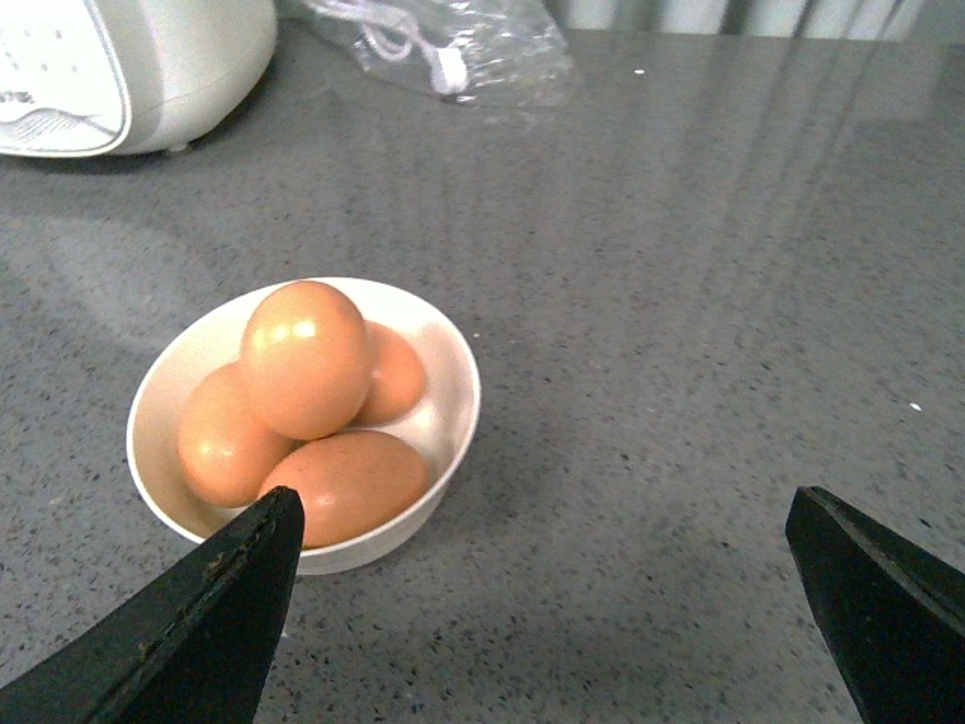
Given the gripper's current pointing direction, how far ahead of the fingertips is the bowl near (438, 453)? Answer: approximately 10.5 cm
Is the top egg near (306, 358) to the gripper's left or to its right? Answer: left
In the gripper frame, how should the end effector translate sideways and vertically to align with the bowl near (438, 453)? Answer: 2.6 cm to the left, 7.1 cm down
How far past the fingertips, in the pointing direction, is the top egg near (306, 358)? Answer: approximately 8.0 cm
